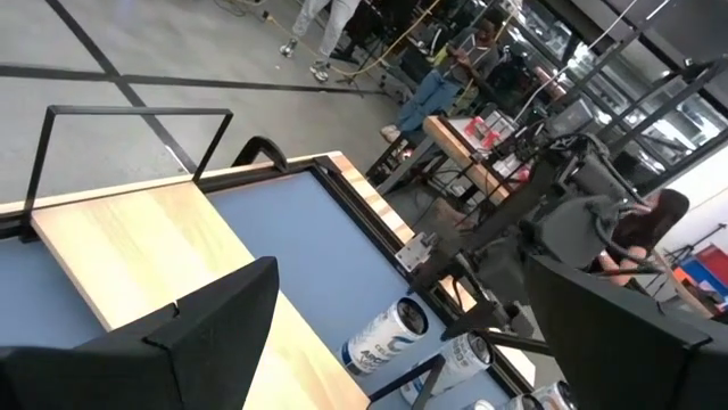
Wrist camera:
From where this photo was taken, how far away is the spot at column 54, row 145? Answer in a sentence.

It's about 1.48 m away.

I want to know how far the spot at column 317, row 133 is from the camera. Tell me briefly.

Estimated at 3.15 m.

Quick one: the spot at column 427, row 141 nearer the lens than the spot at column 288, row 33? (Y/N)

Y

